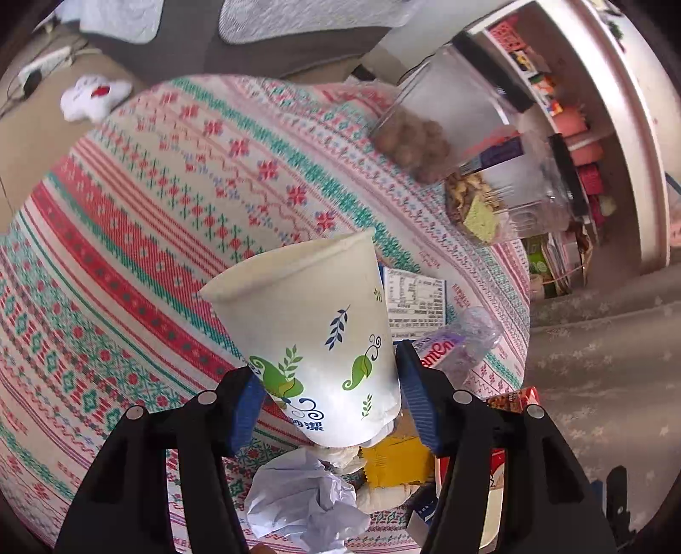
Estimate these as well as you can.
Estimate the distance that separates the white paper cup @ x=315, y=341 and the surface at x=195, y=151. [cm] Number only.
16.1
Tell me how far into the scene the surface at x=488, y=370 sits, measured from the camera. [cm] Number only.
28.5
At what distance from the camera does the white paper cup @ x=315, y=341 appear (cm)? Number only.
7.7
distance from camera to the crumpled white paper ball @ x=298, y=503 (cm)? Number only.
10.8
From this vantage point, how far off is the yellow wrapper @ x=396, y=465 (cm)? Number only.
16.2
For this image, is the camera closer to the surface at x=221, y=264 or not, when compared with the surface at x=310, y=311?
no
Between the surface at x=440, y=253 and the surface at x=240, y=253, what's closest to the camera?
surface at x=240, y=253
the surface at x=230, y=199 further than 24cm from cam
no
